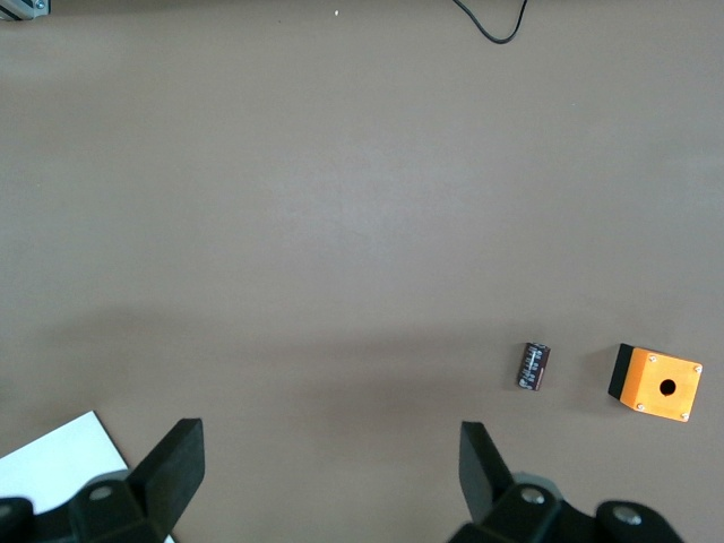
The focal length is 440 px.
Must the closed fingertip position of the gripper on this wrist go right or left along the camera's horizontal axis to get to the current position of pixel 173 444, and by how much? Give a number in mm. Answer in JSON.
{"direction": "left", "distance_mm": 46}

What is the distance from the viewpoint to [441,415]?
628 mm

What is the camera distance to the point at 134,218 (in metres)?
0.62

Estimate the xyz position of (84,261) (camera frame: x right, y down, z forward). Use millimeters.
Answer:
(-406, -16, 628)

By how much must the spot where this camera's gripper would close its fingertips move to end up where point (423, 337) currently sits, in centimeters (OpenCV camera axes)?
(9.4, 3.2, 45.9)

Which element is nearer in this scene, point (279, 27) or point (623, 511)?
point (623, 511)

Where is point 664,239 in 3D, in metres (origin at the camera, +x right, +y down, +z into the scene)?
(0.420, -0.048, 0.608)

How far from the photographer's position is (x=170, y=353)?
0.63m

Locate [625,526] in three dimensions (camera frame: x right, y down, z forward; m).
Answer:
(0.055, 0.054, 0.092)

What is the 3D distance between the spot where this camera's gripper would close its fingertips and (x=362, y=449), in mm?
508

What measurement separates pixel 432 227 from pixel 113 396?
0.52m

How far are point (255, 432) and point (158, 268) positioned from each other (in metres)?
0.28

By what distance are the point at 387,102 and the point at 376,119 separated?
1.11 inches

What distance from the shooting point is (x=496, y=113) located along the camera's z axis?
23.79 inches

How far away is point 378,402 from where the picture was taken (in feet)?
2.06

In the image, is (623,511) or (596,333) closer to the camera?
(623,511)

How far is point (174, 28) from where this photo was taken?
608mm

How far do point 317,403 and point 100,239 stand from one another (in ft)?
1.29

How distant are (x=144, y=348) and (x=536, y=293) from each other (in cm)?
56.9

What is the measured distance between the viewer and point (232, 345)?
2.063 ft

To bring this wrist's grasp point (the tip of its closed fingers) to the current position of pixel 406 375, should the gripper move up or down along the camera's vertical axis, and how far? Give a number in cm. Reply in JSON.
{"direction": "down", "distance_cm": 8.6}

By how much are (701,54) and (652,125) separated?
0.11 meters

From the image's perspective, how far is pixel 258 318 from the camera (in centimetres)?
62.6

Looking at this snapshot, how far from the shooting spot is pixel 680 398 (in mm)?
555

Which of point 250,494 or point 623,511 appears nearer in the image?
point 623,511
